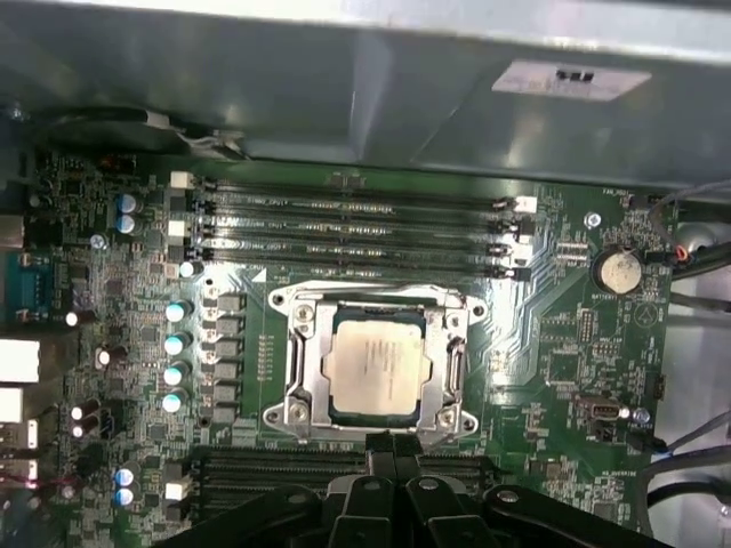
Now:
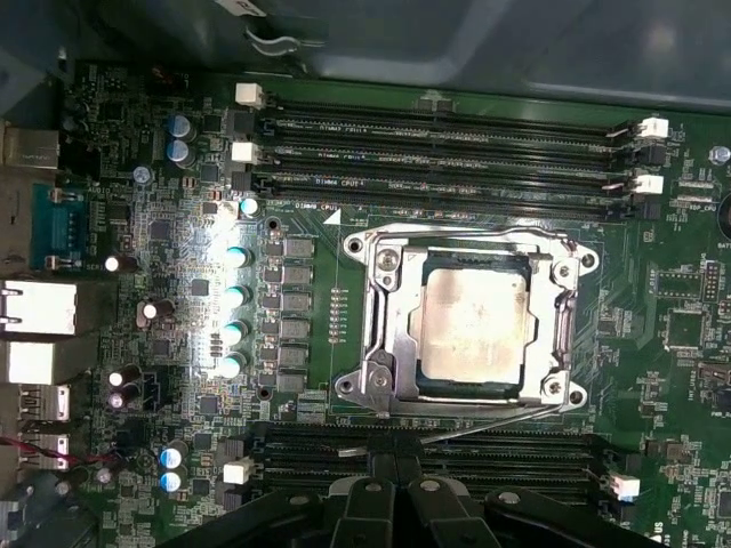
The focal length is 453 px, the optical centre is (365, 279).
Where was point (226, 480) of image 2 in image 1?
[168, 496]
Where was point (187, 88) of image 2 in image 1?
[135, 168]
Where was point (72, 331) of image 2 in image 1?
[36, 379]
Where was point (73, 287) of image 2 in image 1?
[37, 343]
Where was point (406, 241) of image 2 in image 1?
[320, 296]
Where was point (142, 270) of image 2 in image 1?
[99, 320]
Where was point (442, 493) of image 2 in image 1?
on the gripper
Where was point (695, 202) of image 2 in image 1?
[572, 260]
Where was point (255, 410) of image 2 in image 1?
[196, 436]
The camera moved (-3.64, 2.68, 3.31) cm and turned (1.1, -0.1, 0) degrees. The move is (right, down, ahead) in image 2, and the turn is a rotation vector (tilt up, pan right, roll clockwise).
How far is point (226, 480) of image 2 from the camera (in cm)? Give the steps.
Match in image 1: (168, 496)
Lens distortion: small
With the camera's turn undone = (168, 496) rotated by (-1.1, 0.1, 0) degrees = (167, 507)
Disparity in x = 167 - 226 = -59 px
Pixels from centre = 167 - 365 = -198 px
Depth = (focal length · move right - pixels from centre · move ahead) / disparity = (453 · (-3.64) - (-198) · 3.31) / (-59) = (-1648.92 - (-655.38)) / (-59) = -993.54 / (-59) = 16.8 cm
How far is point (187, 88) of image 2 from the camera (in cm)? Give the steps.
Match in image 1: (135, 168)
Lens distortion: small
With the camera's turn undone = (135, 168) rotated by (-1.1, 0.1, 0) degrees = (137, 177)
Disparity in y = 177 - 88 = 89 px
Pixels from centre = 177 - 279 = -102 px
Depth = (focal length · move down - pixels from centre · move ahead) / disparity = (453 · 2.68 - (-102) · 3.31) / 89 = (1214.04 - (-337.62)) / 89 = 1551.66 / 89 = 17.4 cm
